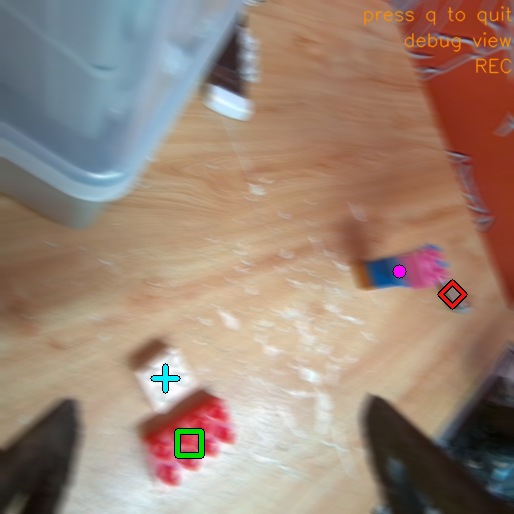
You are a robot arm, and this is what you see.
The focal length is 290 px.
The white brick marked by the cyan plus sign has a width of 3.3 centimeters.
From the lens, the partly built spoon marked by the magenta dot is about 30.7 centimeters away.
